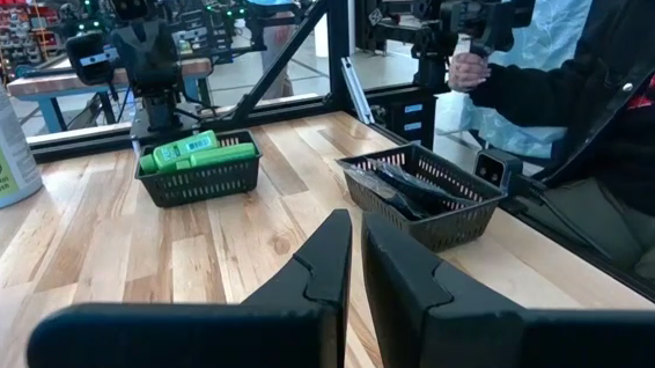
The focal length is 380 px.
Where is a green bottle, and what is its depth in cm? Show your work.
Position in the image: (171, 153)
Endpoints: (142, 167), (217, 141)
Size in the image = √((217 - 142)² + (167 - 141)²) = 79 px
Actual size ≈ 9.9 cm
Distance = focal length · actual size / size in the image = 380 · 9.9 / 79 = 47.6 cm
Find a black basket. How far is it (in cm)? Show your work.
Position in the image: (186, 186)
Endpoints: (140, 181), (260, 157)
Size in the image = √((260 - 140)² + (181 - 157)²) = 122 px
Actual size ≈ 14.9 cm
Distance = focal length · actual size / size in the image = 380 · 14.9 / 122 = 46.4 cm
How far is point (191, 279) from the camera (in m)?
0.361
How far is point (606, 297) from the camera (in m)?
0.302
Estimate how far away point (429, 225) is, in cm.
33.6
